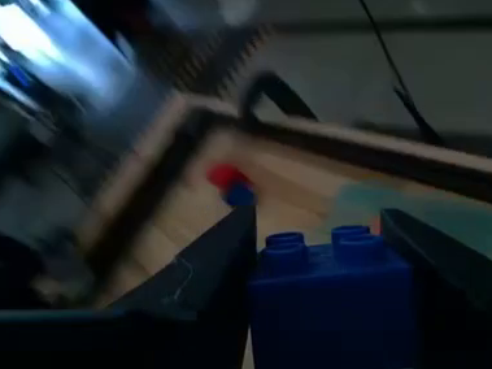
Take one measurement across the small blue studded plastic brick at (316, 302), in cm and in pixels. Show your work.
True size: about 3.0 cm
Edge pixels: (251, 309), (413, 293)
Apparent size = sqrt((413 - 251)^2 + (309 - 293)^2) = 163 px
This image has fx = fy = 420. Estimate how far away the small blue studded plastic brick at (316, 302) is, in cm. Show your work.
Depth = focal length * true size / apparent size = 420 * 3.0 / 163 = 7.7 cm
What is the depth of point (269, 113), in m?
0.585
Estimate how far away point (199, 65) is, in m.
2.964
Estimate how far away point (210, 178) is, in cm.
54.4
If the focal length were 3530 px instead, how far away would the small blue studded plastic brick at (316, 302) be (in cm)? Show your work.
Depth = focal length * true size / apparent size = 3530 * 3.0 / 163 = 65.0 cm
